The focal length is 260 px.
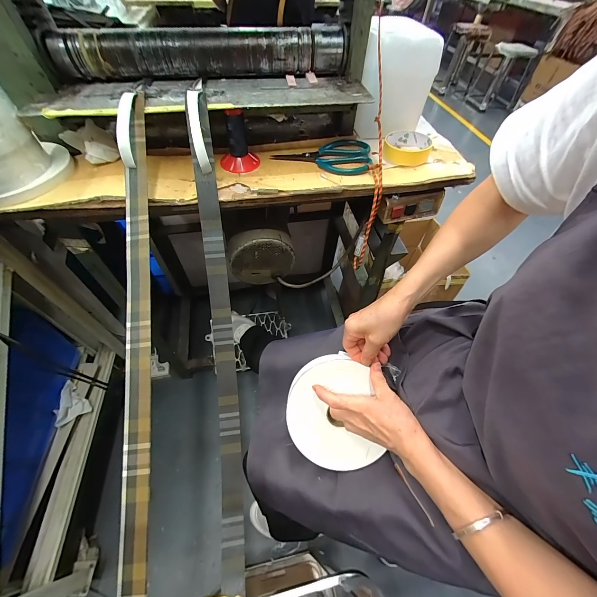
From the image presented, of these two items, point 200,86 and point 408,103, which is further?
point 408,103

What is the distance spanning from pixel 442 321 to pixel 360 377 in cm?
14.1

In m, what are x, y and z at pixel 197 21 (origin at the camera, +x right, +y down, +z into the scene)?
(-0.543, -1.486, 1.417)

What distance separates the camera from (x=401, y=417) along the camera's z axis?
0.32 metres

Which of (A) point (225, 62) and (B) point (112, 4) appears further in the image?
(B) point (112, 4)

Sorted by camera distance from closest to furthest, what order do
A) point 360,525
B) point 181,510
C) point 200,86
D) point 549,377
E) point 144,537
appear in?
point 549,377 → point 144,537 → point 360,525 → point 200,86 → point 181,510

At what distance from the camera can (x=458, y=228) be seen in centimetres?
32.4

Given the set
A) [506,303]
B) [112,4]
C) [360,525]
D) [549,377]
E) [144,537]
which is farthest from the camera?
[112,4]

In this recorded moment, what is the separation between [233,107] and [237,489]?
58.1 centimetres

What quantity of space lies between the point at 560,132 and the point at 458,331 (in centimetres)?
22.9

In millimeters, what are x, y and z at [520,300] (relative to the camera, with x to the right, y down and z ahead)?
(169, 2, 201)

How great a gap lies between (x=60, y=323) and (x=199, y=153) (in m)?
0.64

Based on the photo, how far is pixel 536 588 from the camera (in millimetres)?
205

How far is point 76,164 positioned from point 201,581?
1048 mm

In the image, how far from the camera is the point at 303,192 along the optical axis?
0.43 m

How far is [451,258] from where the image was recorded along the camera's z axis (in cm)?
32.9

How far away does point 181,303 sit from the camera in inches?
45.97

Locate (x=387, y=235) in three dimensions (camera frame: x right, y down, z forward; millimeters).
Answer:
(211, -148, 623)

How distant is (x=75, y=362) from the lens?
2.558 feet

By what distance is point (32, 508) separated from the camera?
588mm

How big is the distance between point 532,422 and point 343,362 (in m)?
0.23

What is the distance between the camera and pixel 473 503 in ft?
0.84

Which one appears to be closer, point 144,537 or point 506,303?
point 506,303
